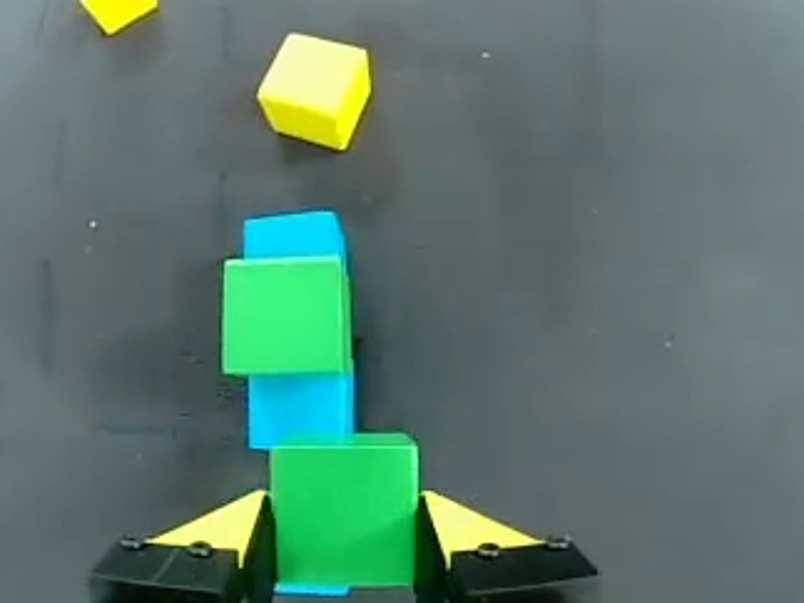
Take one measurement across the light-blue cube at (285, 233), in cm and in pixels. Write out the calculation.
Actual size ≈ 3.1 cm
Edge pixels: (245, 233), (342, 235)
Size in pixels = sqrt((342 - 245)^2 + (235 - 233)^2) = 97 px
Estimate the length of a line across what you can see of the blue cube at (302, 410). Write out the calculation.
Actual size ≈ 3.2 cm
Edge pixels: (249, 412), (353, 409)
Size in pixels = sqrt((353 - 249)^2 + (412 - 409)^2) = 104 px
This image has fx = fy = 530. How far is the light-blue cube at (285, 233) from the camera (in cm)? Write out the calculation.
Depth = focal length * actual size / size in pixels = 530 * 3.1 / 97 = 16.9 cm
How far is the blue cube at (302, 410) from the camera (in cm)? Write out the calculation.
Depth = focal length * actual size / size in pixels = 530 * 3.2 / 104 = 16.3 cm
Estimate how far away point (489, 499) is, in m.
0.17
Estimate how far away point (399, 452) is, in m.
0.11
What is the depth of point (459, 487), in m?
0.17
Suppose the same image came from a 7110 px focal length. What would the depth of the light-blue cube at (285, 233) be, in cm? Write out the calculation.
Depth = focal length * actual size / size in pixels = 7110 * 3.1 / 97 = 227.2 cm
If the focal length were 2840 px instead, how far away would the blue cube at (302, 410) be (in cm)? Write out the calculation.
Depth = focal length * actual size / size in pixels = 2840 * 3.2 / 104 = 87.4 cm
